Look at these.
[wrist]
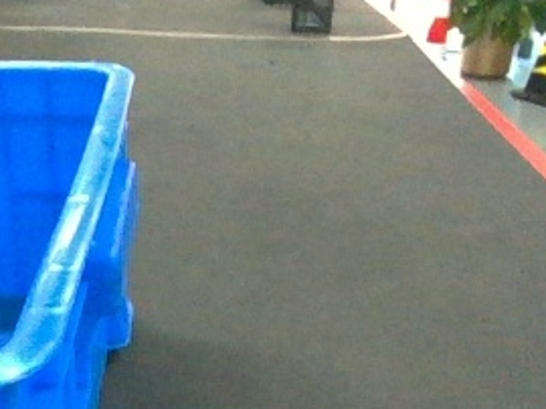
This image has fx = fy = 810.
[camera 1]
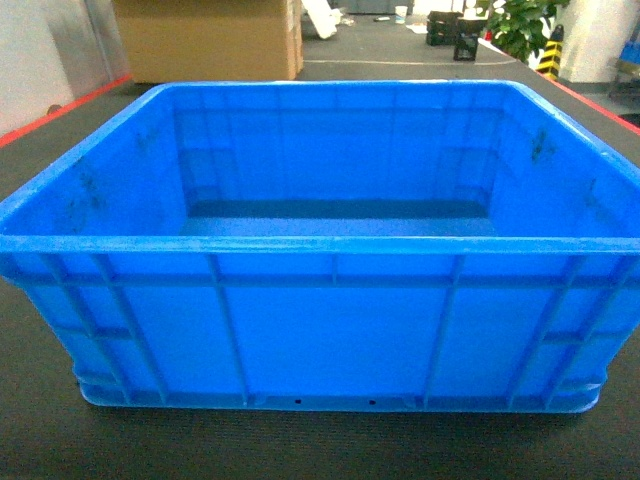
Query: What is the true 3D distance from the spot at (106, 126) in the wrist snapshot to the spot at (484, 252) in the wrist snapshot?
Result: 16.5 inches
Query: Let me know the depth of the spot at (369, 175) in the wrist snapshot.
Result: 33.9 inches
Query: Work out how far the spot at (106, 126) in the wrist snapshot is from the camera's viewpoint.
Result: 14.9 inches
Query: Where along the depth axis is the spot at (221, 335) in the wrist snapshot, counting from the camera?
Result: 21.3 inches
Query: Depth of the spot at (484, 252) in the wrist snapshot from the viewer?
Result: 27.8 inches
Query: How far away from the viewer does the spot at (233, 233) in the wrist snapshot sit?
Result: 27.7 inches
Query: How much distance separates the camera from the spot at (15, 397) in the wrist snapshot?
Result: 8.1 inches
